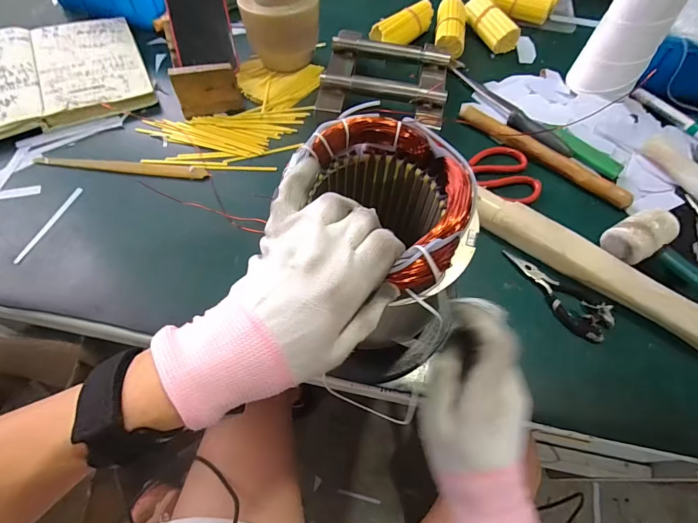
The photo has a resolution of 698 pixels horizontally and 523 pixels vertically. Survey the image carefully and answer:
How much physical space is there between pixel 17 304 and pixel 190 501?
0.31 m

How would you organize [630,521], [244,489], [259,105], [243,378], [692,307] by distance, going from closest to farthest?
[243,378]
[692,307]
[244,489]
[259,105]
[630,521]

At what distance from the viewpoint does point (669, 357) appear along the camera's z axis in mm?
388

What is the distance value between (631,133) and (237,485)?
0.71m

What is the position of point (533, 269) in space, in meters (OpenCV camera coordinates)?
(0.209, 0.010, 0.427)

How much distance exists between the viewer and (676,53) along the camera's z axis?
524mm

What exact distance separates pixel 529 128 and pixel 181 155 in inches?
18.75

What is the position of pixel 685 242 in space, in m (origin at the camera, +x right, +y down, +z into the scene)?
(0.397, -0.022, 0.444)

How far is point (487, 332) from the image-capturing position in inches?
9.26

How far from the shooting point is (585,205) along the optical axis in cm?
47.8

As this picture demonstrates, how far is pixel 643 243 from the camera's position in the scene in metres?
0.40

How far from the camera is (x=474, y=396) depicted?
24.0cm

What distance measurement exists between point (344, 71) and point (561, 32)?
0.42m

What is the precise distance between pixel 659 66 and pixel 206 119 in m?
0.66

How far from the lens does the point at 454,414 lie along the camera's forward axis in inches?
9.74

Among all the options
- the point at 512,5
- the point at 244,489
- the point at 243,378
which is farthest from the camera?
the point at 512,5

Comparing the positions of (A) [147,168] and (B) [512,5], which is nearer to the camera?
(A) [147,168]

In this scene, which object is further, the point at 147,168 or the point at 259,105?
the point at 259,105

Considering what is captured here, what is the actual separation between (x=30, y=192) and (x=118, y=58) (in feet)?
0.80

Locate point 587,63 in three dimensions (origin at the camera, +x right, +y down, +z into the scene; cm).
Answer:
(35.5, -29.4, 55.8)

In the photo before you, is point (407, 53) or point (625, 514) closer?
point (407, 53)

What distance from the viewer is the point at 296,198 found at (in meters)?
0.23

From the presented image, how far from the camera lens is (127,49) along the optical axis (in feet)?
1.84
